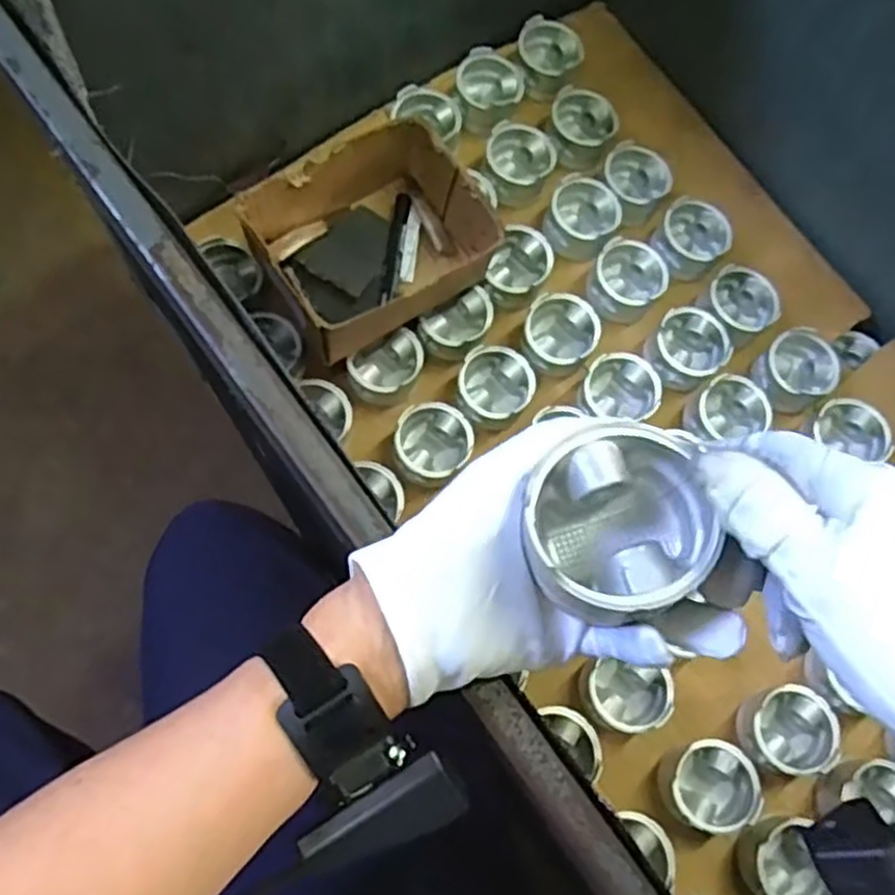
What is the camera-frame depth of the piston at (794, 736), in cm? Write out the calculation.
Opposite edges: (736, 730), (840, 730)
Physical size across the line of sight ≈ 9.9 cm
Apparent size = 840 - 736 = 104 px
Focal length ≈ 780 px
Distance = focal length · physical size / apparent size = 780 · 9.9 / 104 = 74.2 cm
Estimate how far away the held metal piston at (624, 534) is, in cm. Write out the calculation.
Opposite edges: (621, 419), (621, 625)
Physical size across the line of sight ≈ 8.7 cm
Apparent size = 625 - 419 = 206 px
Distance = focal length · physical size / apparent size = 780 · 8.7 / 206 = 32.9 cm
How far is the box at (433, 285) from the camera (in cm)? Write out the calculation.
Opposite edges: (271, 284), (467, 174)
Physical size across the line of sight ≈ 22.8 cm
Apparent size = √((467 - 271)² + (284 - 174)²) = 225 px
Distance = focal length · physical size / apparent size = 780 · 22.8 / 225 = 79.0 cm
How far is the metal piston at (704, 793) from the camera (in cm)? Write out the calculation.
Opposite edges: (657, 786), (762, 786)
Physical size across the line of sight ≈ 9.6 cm
Apparent size = 762 - 657 = 105 px
Distance = focal length · physical size / apparent size = 780 · 9.6 / 105 = 71.3 cm
